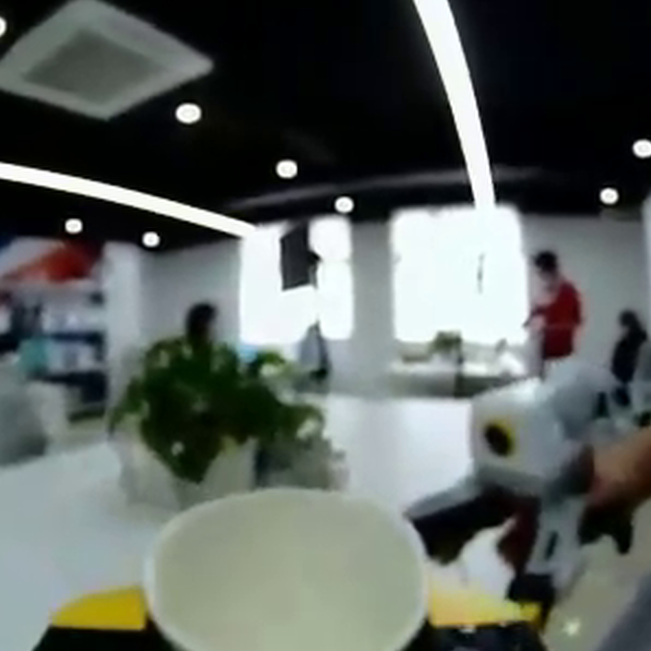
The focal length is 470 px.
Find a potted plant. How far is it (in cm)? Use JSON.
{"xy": [215, 418], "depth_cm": 77.4}
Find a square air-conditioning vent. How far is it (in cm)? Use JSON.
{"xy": [92, 60], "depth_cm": 173.1}
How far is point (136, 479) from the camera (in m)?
0.91
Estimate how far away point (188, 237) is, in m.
6.11
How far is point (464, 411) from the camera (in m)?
1.60
